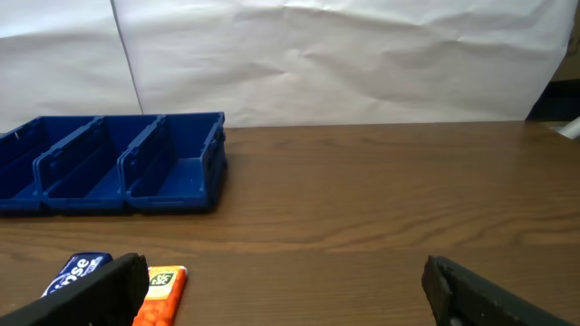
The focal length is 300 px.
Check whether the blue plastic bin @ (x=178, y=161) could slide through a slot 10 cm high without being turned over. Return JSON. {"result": true}
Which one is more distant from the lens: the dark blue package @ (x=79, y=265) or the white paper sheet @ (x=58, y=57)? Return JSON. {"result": "white paper sheet"}
